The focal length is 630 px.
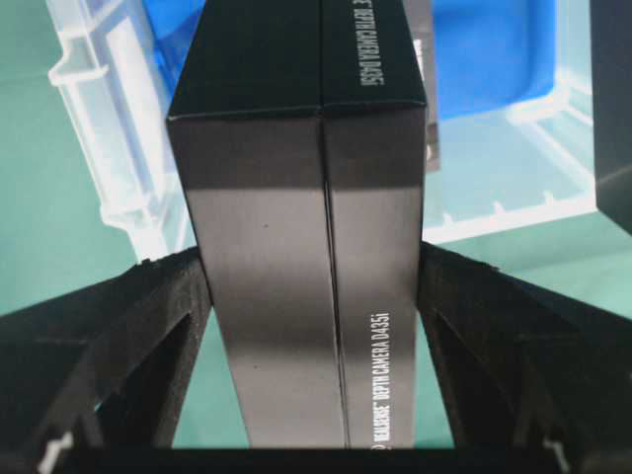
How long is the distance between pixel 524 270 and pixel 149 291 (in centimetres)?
51.4

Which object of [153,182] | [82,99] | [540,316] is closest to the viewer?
[540,316]

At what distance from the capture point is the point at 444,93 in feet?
1.537

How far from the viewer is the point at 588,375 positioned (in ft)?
0.290

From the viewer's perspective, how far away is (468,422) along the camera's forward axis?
0.411 feet

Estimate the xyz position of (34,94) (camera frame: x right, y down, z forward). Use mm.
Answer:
(-196, -99, 451)

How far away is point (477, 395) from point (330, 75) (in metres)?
0.071

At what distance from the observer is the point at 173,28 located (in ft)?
1.332

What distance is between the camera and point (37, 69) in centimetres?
44.4

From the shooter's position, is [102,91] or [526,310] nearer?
[526,310]

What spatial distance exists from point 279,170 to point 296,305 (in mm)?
39

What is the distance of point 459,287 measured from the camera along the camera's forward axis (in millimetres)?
125

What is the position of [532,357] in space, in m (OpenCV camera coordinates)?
(0.033, 0.018, 0.092)

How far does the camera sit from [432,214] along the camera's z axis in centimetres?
40.3

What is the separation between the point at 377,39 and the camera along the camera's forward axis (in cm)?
13.2

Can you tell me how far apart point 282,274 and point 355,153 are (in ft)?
0.120

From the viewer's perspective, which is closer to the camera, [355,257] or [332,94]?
[332,94]

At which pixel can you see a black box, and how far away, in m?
(297, 218), 0.134 m
